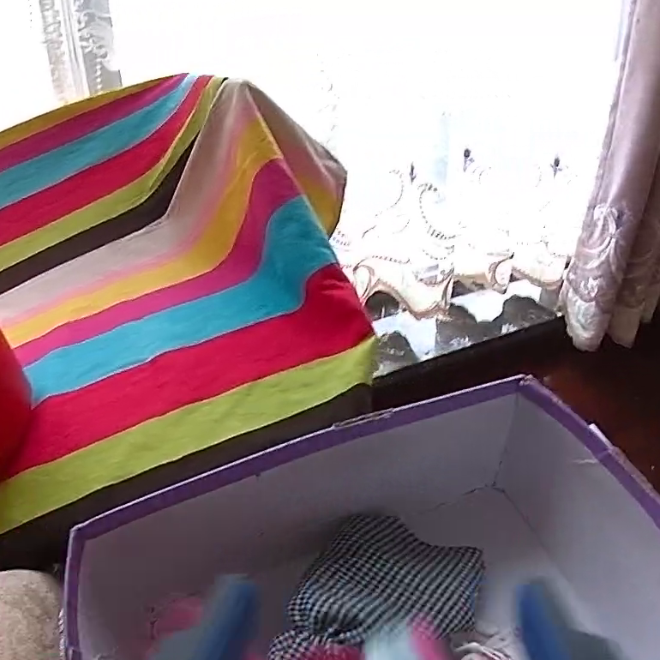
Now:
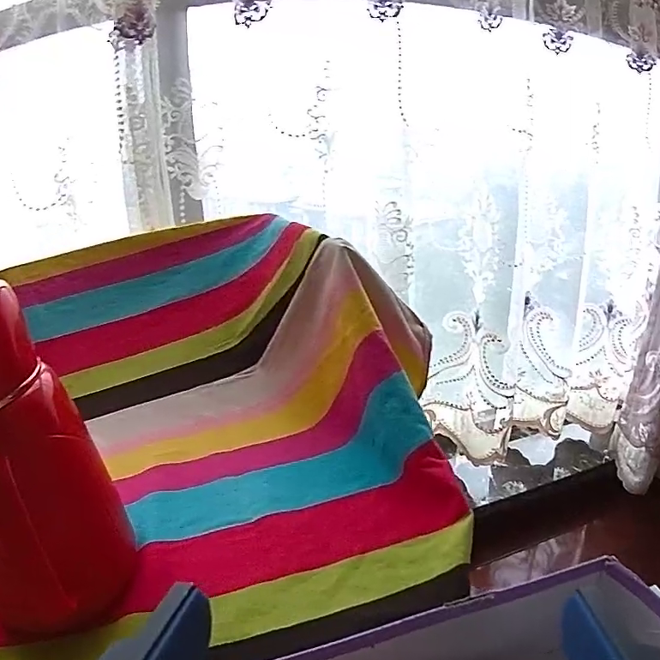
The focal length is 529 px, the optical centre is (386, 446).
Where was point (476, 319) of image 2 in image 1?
[411, 169]
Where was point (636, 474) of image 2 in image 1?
[586, 329]
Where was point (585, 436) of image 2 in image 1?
[534, 292]
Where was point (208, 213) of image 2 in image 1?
[125, 83]
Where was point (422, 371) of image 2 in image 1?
[334, 205]
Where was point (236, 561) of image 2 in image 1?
[127, 401]
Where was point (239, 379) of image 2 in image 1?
[147, 232]
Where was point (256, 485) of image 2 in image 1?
[155, 327]
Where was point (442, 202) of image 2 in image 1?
[370, 53]
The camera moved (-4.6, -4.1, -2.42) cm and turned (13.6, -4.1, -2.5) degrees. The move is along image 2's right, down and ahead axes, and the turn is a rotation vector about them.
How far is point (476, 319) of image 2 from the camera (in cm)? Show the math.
Match in image 1: (411, 169)
Lens distortion: too large to triangulate
Estimated depth ≈ 102.9 cm
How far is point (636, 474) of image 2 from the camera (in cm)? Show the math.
Match in image 1: (586, 329)
Lens distortion: too large to triangulate
Estimated depth ≈ 118.1 cm
